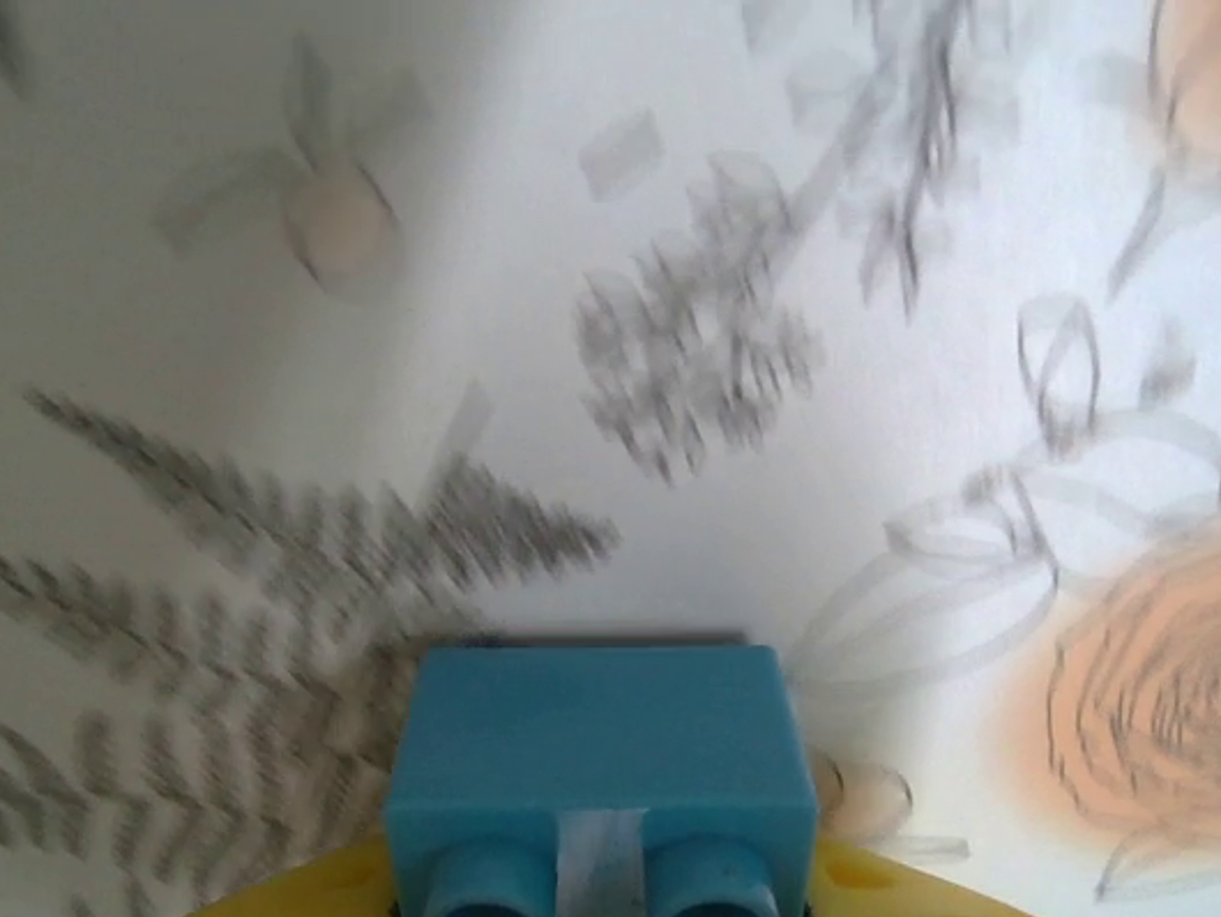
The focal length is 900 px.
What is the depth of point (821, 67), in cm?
6.1
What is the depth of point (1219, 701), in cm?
8.4
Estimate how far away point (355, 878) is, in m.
0.08
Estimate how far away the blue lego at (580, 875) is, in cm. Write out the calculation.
Physical size ~ 3.2 cm
Opposite edges: (397, 875), (807, 875)
Apparent size = 807 - 397 = 410 px
Distance from the camera = focal length * physical size / apparent size = 900 * 3.2 / 410 = 7.0 cm
